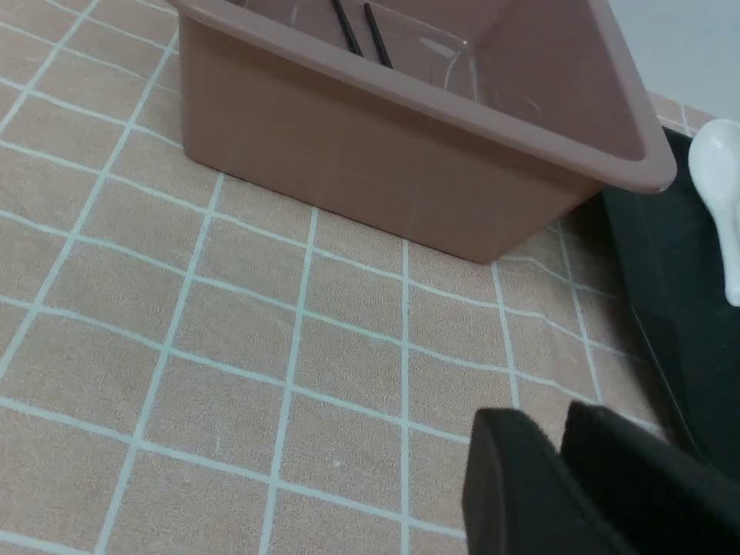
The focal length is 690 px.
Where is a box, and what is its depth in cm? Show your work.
Position in the image: (364, 146)
Endpoints: (182, 131), (662, 131)
Apparent size = 662 − 182 = 480 px
Real size ≈ 20.4 cm
Depth = focal length × real size / apparent size = 690 × 20.4 / 480 = 29.3 cm
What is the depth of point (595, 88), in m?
0.34
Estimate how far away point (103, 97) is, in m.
0.33
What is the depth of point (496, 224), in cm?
30.9
